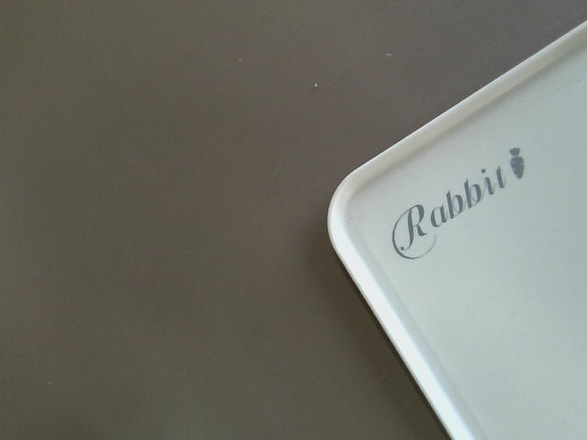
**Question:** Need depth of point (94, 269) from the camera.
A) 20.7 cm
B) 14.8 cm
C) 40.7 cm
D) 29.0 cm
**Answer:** D)

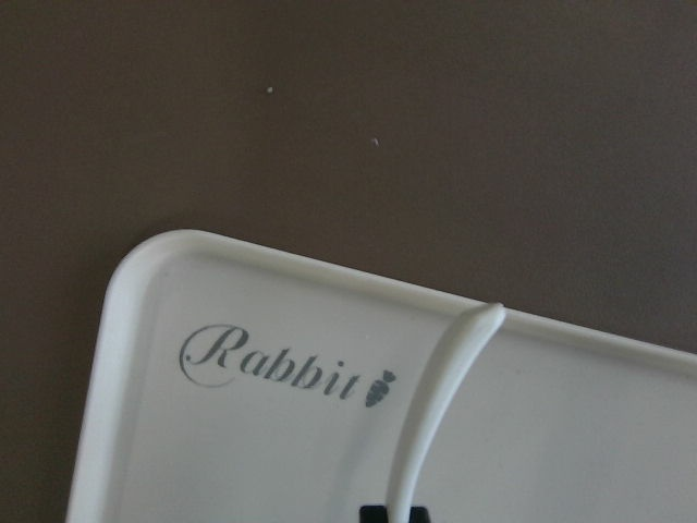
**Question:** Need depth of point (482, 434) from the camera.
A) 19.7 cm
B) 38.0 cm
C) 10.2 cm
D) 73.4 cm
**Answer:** A)

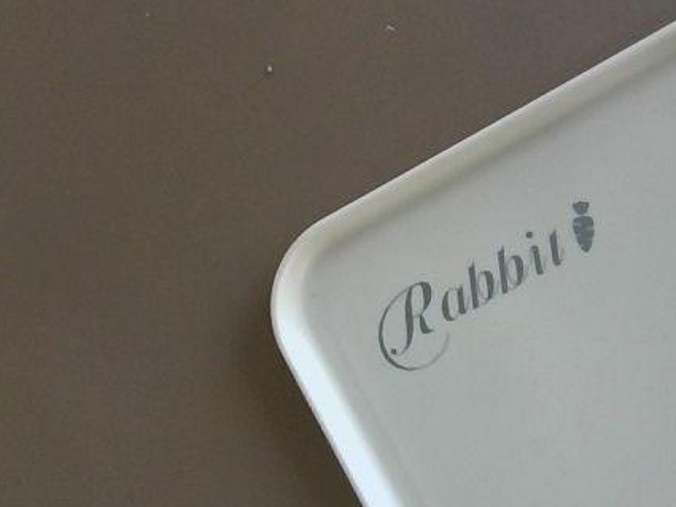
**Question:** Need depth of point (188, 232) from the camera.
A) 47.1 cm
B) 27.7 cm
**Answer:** B)

